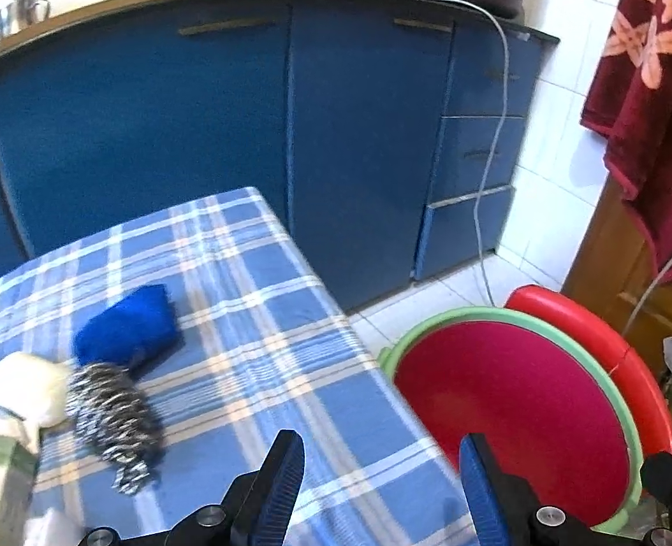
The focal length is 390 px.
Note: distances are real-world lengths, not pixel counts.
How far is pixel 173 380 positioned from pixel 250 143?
0.489 meters

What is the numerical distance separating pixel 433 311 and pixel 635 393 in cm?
78.1

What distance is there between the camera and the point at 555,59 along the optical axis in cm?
87.5

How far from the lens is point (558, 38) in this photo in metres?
0.830

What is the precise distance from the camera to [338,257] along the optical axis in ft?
2.938

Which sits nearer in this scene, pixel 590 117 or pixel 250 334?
pixel 250 334

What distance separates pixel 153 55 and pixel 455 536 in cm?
61.3

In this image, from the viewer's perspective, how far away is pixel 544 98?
3.131 ft

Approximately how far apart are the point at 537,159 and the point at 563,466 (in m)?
0.982

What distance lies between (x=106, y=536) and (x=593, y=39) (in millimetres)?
1221

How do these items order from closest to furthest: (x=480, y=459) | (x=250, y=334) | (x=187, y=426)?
(x=480, y=459)
(x=187, y=426)
(x=250, y=334)

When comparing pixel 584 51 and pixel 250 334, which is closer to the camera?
pixel 250 334

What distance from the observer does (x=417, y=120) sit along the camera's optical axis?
79.9 cm

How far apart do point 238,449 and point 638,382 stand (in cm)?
37.5

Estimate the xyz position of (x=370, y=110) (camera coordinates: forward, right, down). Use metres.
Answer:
(0.717, 0.057, -0.317)

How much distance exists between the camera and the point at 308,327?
0.257 metres

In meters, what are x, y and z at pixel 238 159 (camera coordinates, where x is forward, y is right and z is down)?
(0.624, -0.163, -0.191)

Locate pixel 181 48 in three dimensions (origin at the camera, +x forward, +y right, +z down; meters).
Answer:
(0.466, -0.226, -0.327)

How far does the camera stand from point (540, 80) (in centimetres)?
93.9

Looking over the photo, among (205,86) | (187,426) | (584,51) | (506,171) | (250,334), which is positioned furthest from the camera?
(506,171)

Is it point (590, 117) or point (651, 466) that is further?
point (590, 117)

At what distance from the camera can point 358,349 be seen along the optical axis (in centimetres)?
24.3

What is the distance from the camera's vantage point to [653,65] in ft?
1.477
